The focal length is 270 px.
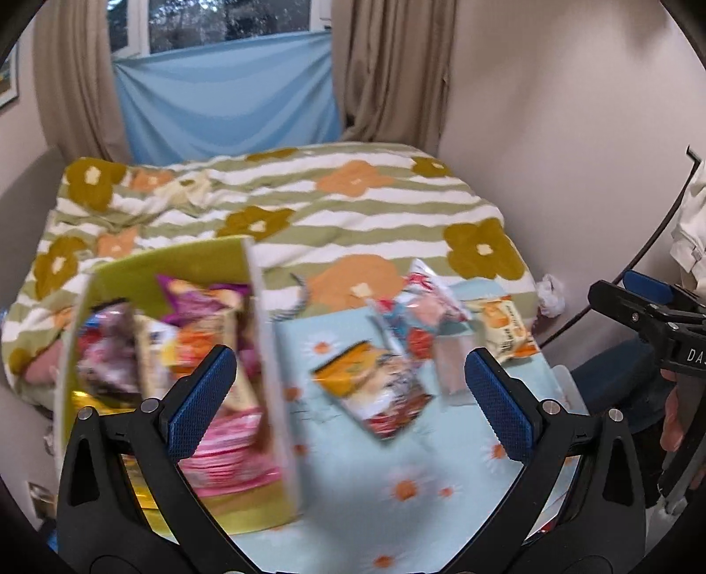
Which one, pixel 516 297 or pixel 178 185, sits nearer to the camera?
pixel 516 297

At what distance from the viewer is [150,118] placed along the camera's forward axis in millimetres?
974

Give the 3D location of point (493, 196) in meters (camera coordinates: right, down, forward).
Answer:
(0.642, -0.336, 1.070)

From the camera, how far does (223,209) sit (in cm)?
84.6

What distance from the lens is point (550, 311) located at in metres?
0.77

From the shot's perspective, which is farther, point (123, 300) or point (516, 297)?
point (516, 297)

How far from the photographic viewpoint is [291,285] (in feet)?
2.14

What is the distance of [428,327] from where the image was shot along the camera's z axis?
12.39 inches

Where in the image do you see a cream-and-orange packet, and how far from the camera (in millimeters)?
(508, 327), 328 millimeters

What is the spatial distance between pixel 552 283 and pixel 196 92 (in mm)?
1828

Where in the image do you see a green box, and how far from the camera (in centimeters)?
(133, 274), 28.0 centimeters

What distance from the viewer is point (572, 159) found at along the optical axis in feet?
2.05

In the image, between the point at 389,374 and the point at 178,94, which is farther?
the point at 178,94

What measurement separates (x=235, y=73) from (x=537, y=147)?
141.2cm

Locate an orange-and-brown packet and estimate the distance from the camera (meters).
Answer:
(375,389), 0.266 meters

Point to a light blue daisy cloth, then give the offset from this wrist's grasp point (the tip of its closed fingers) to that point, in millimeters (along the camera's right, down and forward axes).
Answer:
(397, 486), offset (53, 212, 104)

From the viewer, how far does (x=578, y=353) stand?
0.70m

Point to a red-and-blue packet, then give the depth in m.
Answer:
[424, 309], 0.320 m

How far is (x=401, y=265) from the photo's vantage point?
28.59 inches

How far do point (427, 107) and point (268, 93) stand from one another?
2.793 ft

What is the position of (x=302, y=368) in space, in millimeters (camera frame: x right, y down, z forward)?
(-63, 127, 334)

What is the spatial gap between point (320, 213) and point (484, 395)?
0.77 m
